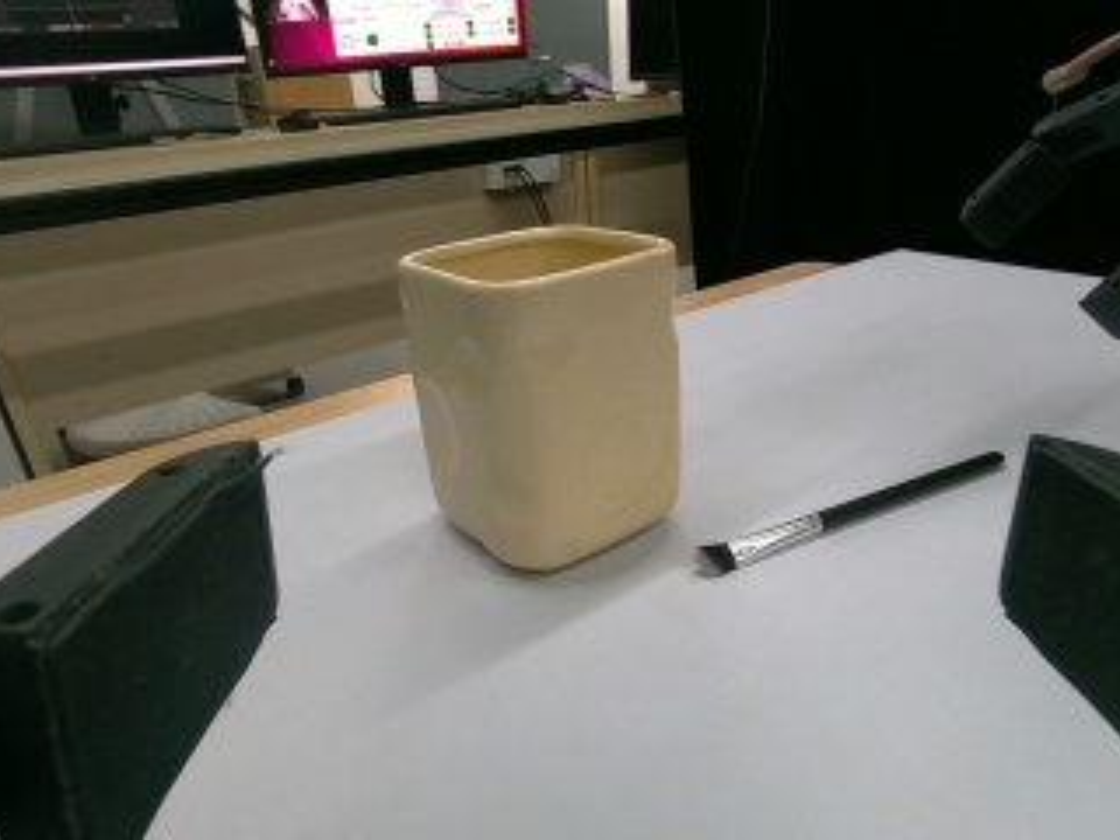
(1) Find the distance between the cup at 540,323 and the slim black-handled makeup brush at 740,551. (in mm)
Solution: Around 114 mm.
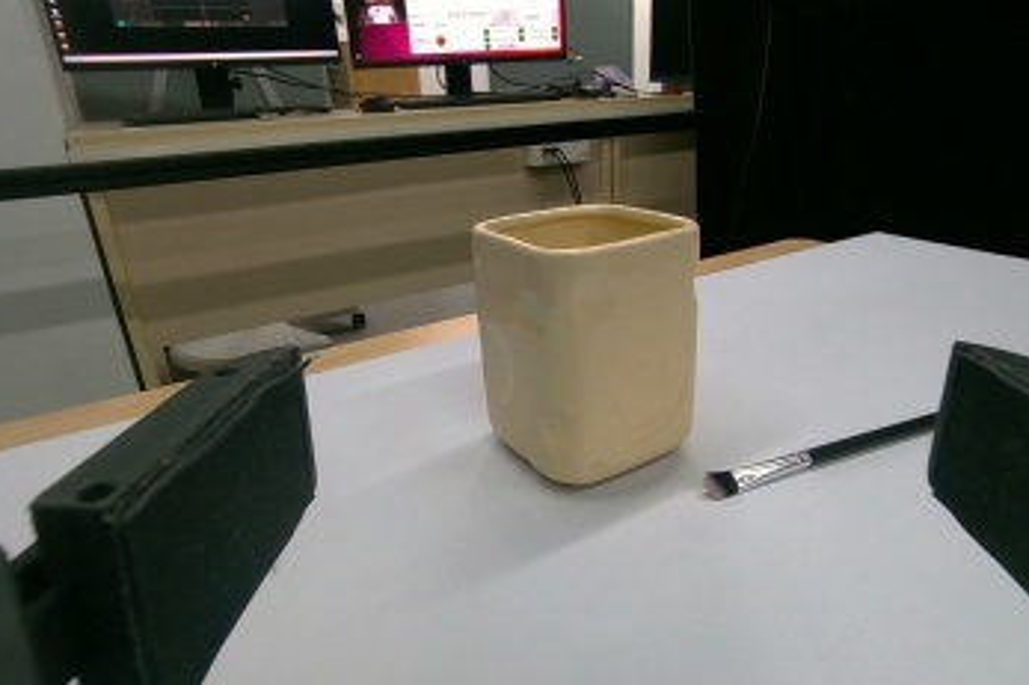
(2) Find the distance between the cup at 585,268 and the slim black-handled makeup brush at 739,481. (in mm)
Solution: Around 121 mm.
